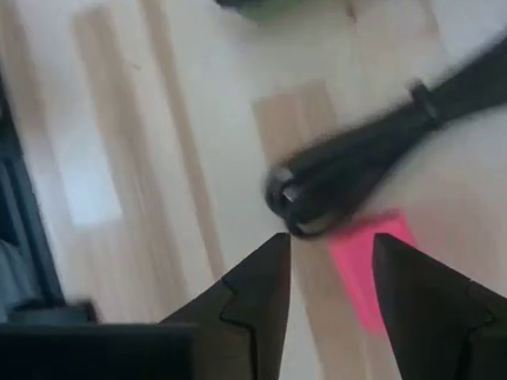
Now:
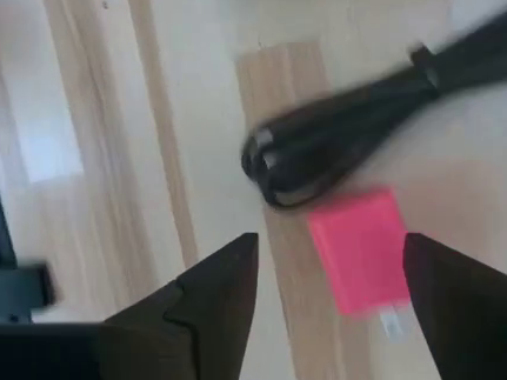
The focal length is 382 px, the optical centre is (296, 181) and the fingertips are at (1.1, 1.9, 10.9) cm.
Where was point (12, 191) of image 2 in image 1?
[59, 237]
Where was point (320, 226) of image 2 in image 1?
[340, 250]
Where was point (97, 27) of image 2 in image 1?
[129, 85]
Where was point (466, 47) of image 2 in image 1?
[459, 81]
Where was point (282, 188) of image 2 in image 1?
[305, 220]
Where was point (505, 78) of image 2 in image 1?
[500, 104]
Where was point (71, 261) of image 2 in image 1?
[114, 297]
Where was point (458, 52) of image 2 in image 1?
[451, 87]
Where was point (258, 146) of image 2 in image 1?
[279, 184]
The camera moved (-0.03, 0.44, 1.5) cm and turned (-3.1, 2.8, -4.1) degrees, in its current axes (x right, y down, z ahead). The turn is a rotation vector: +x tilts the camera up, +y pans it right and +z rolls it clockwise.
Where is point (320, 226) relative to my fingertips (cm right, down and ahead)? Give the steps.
Match in image 1: (340, 250)
Lens distortion: small
With the camera's turn undone = (340, 250) rotated by (3.1, -2.8, 4.1) degrees = (317, 231)
Parallax in y = 231 - 226 = 5 px, too small to triangulate
Depth ≈ 13.2 cm
Right of the camera = (x - centre x) * depth / focal length = (320 - 296) * 13.2 / 382 = 0.8 cm
Down from the camera = (y - centre y) * depth / focal length = (226 - 181) * 13.2 / 382 = 1.6 cm
Offset = (right, down, depth) - fingertips = (0.8, 1.6, 13.2) - (1.1, 1.9, 10.9) = (-0.3, -0.3, 2.3) cm
Between the fingers? no
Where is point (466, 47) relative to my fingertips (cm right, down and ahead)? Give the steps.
Match in image 1: (459, 81)
Lens distortion: small
With the camera's turn undone = (459, 81) rotated by (3.1, -2.8, 4.1) degrees = (447, 72)
Parallax in y = 72 - 47 = 25 px
Pixels from centre = 72 - 181 = -109 px
Depth = (focal length * move down - pixels from centre * move ahead) / parallax = (382 * 0.44 - (-109) * 1.5) / 25 = (168.08 - (-163.5)) / 25 = 331.58 / 25 = 13.3 cm
Right of the camera = (x - centre x) * depth / focal length = (466 - 296) * 13.3 / 382 = 5.9 cm
Down from the camera = (y - centre y) * depth / focal length = (47 - 181) * 13.3 / 382 = -4.7 cm
Offset = (right, down, depth) - fingertips = (5.9, -4.7, 13.3) - (1.1, 1.9, 10.9) = (4.8, -6.6, 2.4) cm
Between the fingers? no
